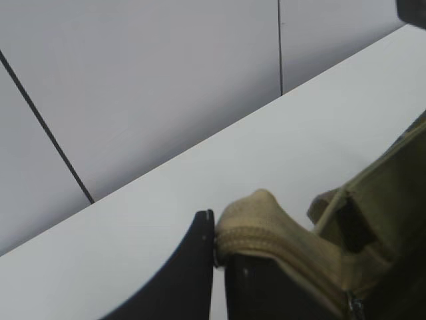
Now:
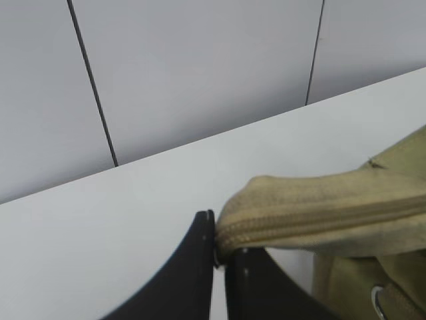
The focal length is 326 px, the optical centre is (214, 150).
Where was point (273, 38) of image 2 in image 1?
[231, 31]
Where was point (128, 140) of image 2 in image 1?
[97, 172]
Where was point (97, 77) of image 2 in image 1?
[44, 116]
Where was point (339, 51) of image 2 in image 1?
[305, 30]
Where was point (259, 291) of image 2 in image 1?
on the gripper
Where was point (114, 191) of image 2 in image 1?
[89, 234]
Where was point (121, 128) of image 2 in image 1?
[86, 162]
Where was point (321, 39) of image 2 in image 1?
[283, 21]
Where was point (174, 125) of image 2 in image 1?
[145, 145]
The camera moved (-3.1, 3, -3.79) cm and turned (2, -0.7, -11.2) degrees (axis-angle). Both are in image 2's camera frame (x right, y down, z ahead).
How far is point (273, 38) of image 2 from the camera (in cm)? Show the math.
Same point in image 1: (231, 31)
Lens distortion: small
Without the rotation = (231, 31) rotated by (-2, 0.7, 11.2) degrees = (256, 49)
Shift in x = 256 - 273 = -17 px
Pixels from centre = 256 - 214 = 42 px
Depth = (focal length * move right - pixels from centre * move ahead) / shift = (326 * (-3.1) - 42 * (-3.79)) / (-17) = (-1010.6 - (-159.18)) / (-17) = -851.42 / (-17) = 50.1 cm
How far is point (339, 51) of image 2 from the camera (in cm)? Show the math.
Same point in image 1: (305, 30)
Lens distortion: small
Without the rotation = (305, 30) rotated by (-2, 0.7, 11.2) degrees = (329, 62)
Shift in y = 62 - 51 = 11 px
Pixels from centre = 62 - 150 = -88 px
Depth = (focal length * move down - pixels from centre * move ahead) / shift = (326 * 3 - (-88) * (-3.79)) / 11 = (978 - 333.52) / 11 = 644.48 / 11 = 58.6 cm
